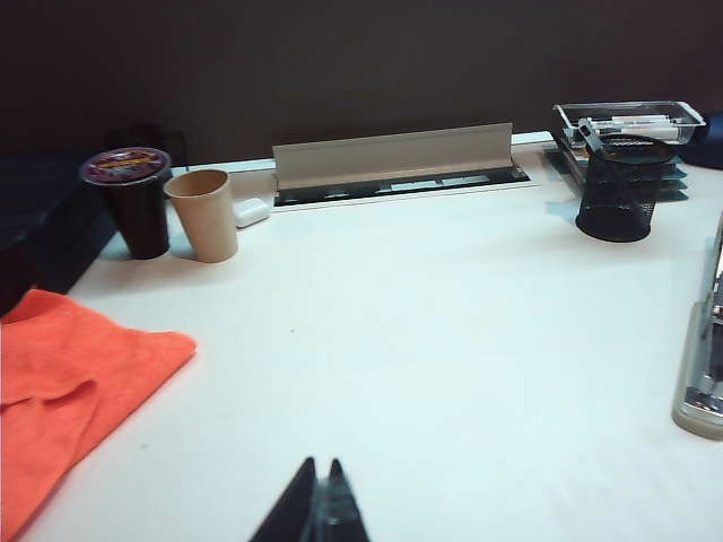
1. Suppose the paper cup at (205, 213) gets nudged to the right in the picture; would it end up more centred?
yes
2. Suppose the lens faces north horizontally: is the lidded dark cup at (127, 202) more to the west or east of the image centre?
west
